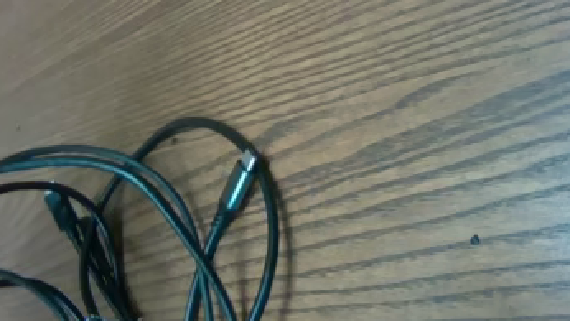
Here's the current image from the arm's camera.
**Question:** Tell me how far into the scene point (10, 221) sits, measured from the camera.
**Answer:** Somewhere near 428 mm.

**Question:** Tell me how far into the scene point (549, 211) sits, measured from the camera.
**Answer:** Somewhere near 157 mm.

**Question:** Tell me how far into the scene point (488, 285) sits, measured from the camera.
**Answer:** Somewhere near 167 mm.

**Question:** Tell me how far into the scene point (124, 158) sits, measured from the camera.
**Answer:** Somewhere near 313 mm.

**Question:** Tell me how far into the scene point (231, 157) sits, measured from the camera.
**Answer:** Somewhere near 260 mm.

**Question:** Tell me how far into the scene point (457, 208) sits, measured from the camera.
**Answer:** Somewhere near 178 mm.

